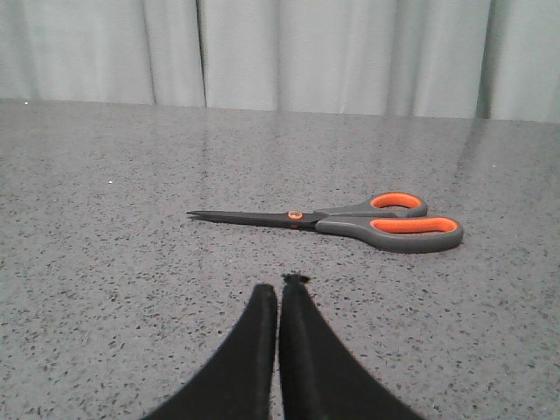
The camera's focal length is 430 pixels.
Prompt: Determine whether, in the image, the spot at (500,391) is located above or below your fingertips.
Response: The spot at (500,391) appears below the fingertips in the image.

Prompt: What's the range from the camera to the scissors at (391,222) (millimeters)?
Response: The depth is 314 mm.

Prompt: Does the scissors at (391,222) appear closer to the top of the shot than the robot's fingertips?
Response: Yes.

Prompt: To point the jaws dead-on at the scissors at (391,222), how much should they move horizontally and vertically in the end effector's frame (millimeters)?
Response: The gripper should go 83 mm right and 58 mm down.

